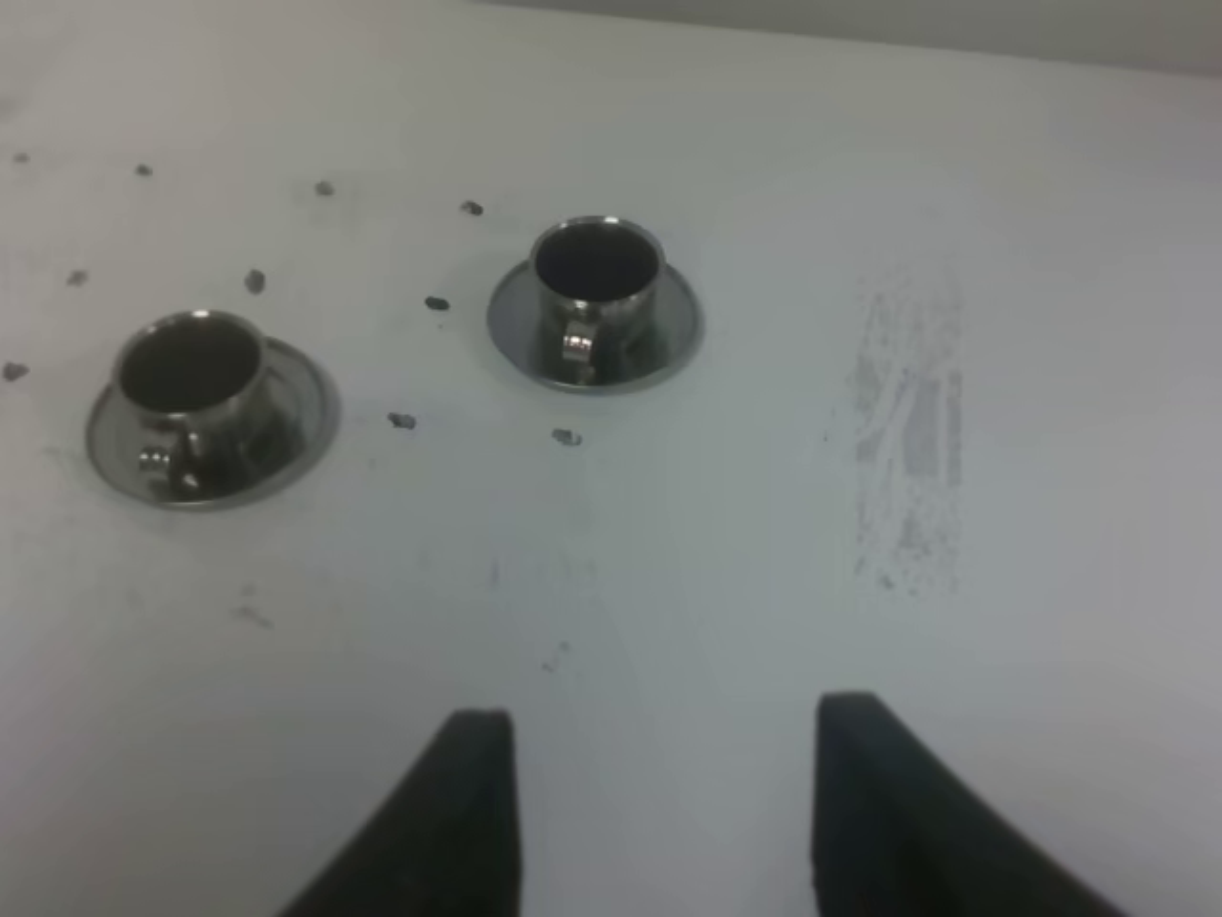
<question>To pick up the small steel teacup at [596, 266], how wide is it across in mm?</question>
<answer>Approximately 58 mm.</answer>
